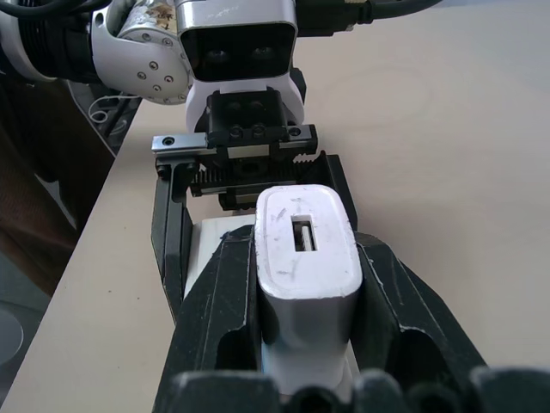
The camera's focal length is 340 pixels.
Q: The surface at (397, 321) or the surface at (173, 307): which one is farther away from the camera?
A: Comparing the surface at (397, 321) with the surface at (173, 307), the object at greater depth is the surface at (173, 307).
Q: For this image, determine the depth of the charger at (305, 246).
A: In camera coordinates, the charger at (305, 246) has a depth of 78 millimetres.
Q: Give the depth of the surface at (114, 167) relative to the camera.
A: From the viewpoint of this photo, the surface at (114, 167) is 284 millimetres away.
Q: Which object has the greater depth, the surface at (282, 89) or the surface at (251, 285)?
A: Of the surface at (282, 89) and the surface at (251, 285), the one with the larger depth is the surface at (282, 89).
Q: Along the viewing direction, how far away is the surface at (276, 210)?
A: Seen from the camera, the surface at (276, 210) lies at a depth of 84 millimetres.
